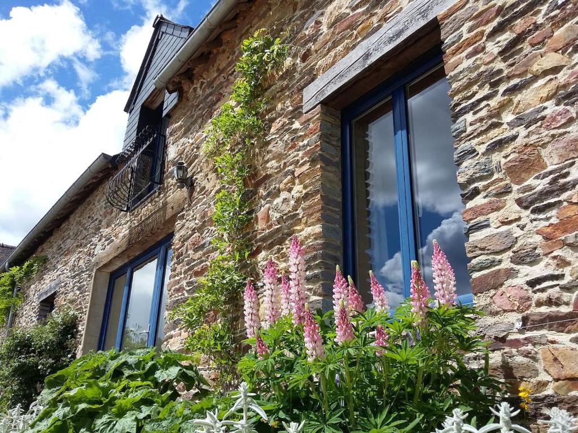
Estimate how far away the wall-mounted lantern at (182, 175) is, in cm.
586.3
